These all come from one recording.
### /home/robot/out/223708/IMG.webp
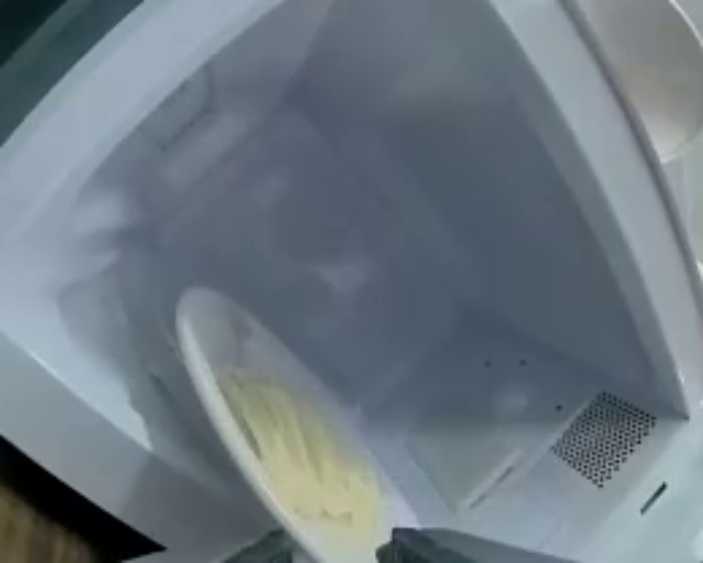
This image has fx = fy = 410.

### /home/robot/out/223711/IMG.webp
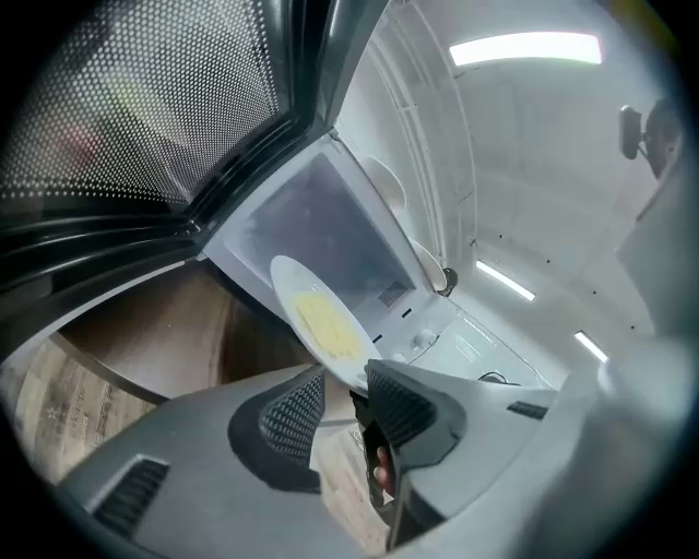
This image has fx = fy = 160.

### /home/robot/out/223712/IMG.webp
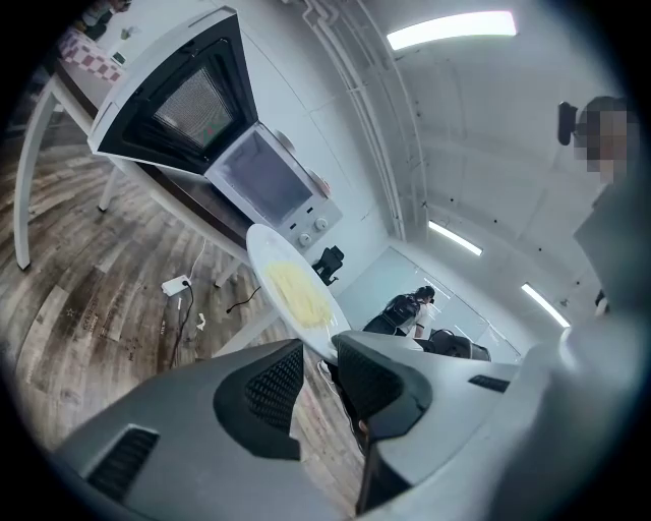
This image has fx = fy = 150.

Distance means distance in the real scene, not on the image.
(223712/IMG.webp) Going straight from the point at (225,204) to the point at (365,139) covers 305.9 centimetres.
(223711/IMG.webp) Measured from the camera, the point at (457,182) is 229.0 centimetres away.
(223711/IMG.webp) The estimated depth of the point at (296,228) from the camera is 43.8 centimetres.
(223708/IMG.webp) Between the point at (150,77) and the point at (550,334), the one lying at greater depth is the point at (550,334).
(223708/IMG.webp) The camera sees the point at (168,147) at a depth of 26.8 centimetres.
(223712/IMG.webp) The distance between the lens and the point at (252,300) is 143.2 centimetres.
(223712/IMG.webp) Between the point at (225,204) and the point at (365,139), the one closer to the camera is the point at (225,204).
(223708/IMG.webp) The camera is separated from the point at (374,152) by 31.9 centimetres.
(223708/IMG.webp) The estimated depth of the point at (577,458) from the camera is 21.8 centimetres.
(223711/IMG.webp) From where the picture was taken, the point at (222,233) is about 17.4 centimetres away.
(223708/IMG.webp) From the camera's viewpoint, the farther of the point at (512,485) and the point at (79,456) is the point at (512,485).
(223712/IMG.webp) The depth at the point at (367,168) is 277.1 centimetres.
